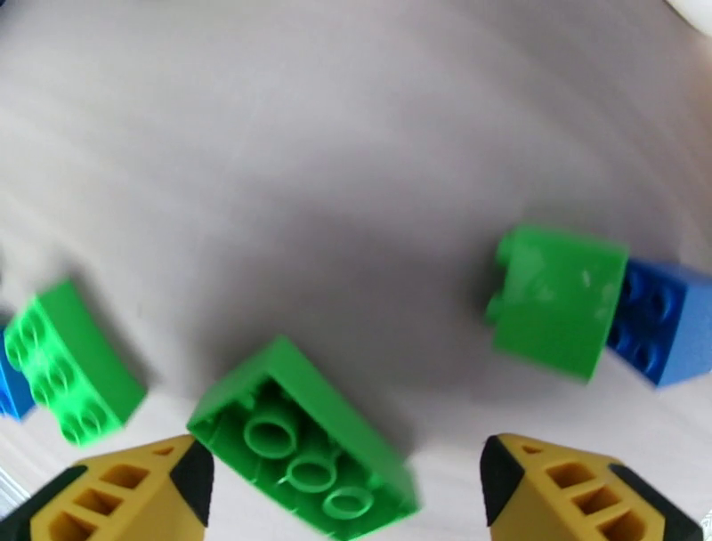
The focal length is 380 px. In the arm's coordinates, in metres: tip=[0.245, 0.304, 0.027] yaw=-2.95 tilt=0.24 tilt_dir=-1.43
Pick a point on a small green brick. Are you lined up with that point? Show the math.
Small green brick: at (552, 312)
Going straight down, the gripper lands at: (362, 461)
Gap right in the picture ≈ 0.043 m
Gap up in the picture ≈ 0.042 m
Picture right, in the arm's axes = (cos(yaw), sin(yaw)) = (cos(-2.95), sin(-2.95)) = (-0.982, -0.190)
Picture up, in the arm's axes = (-sin(yaw), cos(yaw)) = (0.190, -0.982)
Move = gap right × picture right + gap up × picture up = 0.043 × (-0.982, -0.190) + 0.042 × (0.190, -0.982) = (-0.034, -0.049) m
Target = tip + move = (0.245, 0.304) + (-0.034, -0.049) = (0.211, 0.255) m
Distance to move = √((-0.034)² + (-0.049)²) = 0.060 m
Lined up (within 0.02 m)? 0.060 ≥ 0.02, so no
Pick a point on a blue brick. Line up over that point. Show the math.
Blue brick: at (661, 331)
Going straight down, the gripper lands at: (362, 461)
Gap right in the picture ≈ 0.084 m
Gap up in the picture ≈ 0.035 m
Picture right, in the arm's axes = (cos(yaw), sin(yaw)) = (cos(-2.95), sin(-2.95)) = (-0.982, -0.190)
Picture up, in the arm's axes = (-sin(yaw), cos(yaw)) = (0.190, -0.982)
Move = gap right × picture right + gap up × picture up = 0.084 × (-0.982, -0.190) + 0.035 × (0.190, -0.982) = (-0.076, -0.050) m
Target = tip + move = (0.245, 0.304) + (-0.076, -0.050) = (0.169, 0.254) m
Distance to move = √((-0.076)² + (-0.050)²) = 0.091 m
Lined up before the move (within 0.02 m)? 0.091 ≥ 0.02, so no
